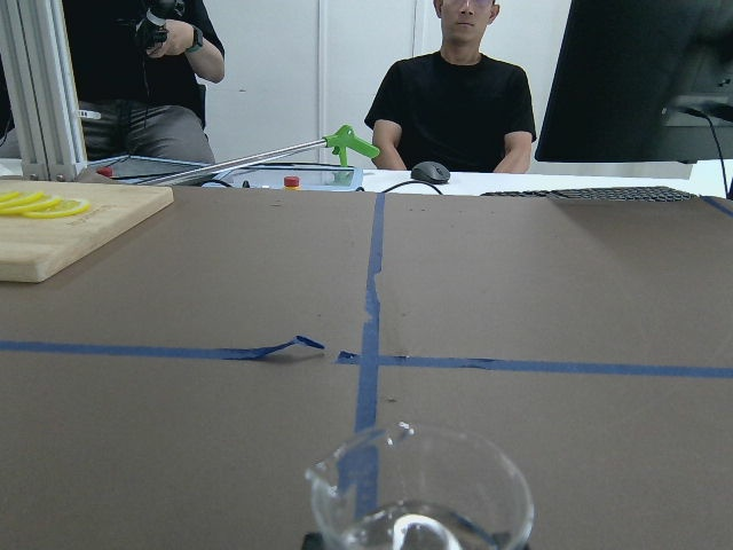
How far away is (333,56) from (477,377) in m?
2.340

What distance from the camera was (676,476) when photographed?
8.69 inches

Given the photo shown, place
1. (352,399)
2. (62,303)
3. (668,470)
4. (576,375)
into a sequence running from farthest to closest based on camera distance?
(62,303) → (576,375) → (352,399) → (668,470)

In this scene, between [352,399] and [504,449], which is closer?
[504,449]

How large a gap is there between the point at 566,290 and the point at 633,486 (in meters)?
0.203

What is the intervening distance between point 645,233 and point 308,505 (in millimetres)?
478

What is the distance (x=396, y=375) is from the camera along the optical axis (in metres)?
0.285

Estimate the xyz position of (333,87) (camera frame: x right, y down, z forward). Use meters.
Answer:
(-0.156, -0.850, 2.427)

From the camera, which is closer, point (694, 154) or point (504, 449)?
point (504, 449)

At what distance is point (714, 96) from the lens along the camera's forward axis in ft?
2.431

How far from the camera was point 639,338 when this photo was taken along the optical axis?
33.2 centimetres

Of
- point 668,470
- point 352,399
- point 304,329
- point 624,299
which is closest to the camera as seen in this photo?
point 668,470

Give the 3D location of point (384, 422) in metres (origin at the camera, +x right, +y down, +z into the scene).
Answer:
(0.008, 0.069, 0.247)

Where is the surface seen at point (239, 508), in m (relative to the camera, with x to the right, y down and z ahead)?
(-0.048, 0.088, 0.198)

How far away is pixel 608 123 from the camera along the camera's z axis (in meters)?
0.706

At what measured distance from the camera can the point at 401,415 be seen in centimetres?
25.2

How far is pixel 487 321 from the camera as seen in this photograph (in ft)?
1.142

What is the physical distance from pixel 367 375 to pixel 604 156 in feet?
1.944

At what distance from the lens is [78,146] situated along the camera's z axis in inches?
25.27

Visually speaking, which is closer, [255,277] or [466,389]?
[466,389]

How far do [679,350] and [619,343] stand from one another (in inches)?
1.38

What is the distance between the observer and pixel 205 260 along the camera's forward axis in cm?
43.4

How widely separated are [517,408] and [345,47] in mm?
2365
